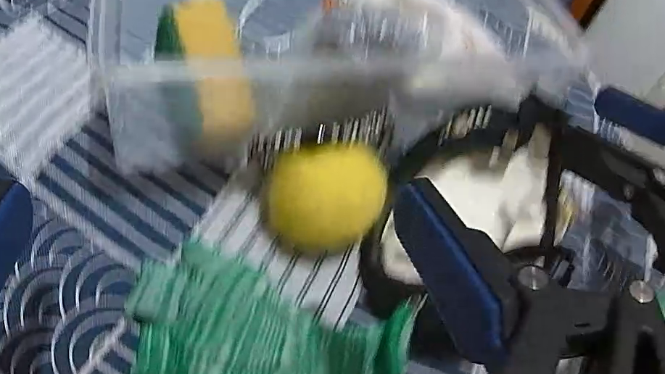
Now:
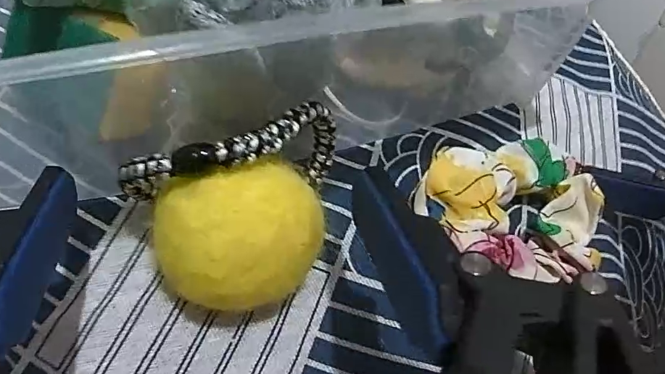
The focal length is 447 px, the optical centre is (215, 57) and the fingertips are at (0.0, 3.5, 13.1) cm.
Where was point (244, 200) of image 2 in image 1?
[337, 172]
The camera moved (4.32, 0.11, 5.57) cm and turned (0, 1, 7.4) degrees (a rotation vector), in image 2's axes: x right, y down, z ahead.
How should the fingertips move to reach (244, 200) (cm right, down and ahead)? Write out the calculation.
Match in image 1: (337, 172)
Lens distortion: too large to triangulate
Depth by eye ≈ 10.5 cm
Right of the camera = (x − centre x) × depth ÷ focal length = (244 − 215) × 10.5 ÷ 447 = 0.7 cm
Down from the camera = (y − centre y) × depth ÷ focal length = (200 − 57) × 10.5 ÷ 447 = 3.4 cm
From the fingertips = (right, down, depth) − fingertips = (0.7, 3.4, 10.5) − (0.0, 3.5, 13.1) = (0.7, -0.1, -2.6) cm
Would the fingertips close on that exact spot? yes
